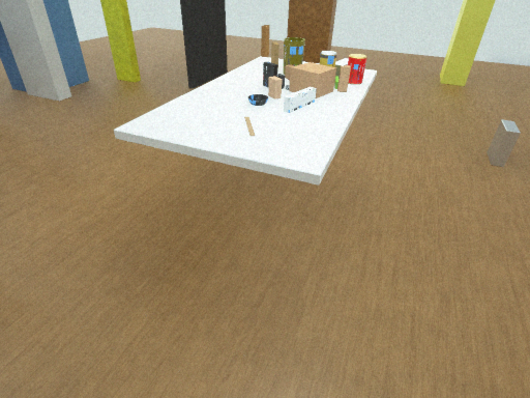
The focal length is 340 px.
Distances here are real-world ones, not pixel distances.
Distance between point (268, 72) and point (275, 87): 14.4 centimeters
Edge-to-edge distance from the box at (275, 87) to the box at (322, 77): 7.5 centimeters
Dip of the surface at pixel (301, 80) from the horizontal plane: 90°
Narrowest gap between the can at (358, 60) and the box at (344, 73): 10.1 centimeters
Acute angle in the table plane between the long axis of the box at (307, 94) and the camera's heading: 39°
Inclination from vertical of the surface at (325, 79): 0°
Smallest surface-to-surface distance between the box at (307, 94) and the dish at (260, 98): 7.6 centimeters
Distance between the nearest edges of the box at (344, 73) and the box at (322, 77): 1.8 centimeters
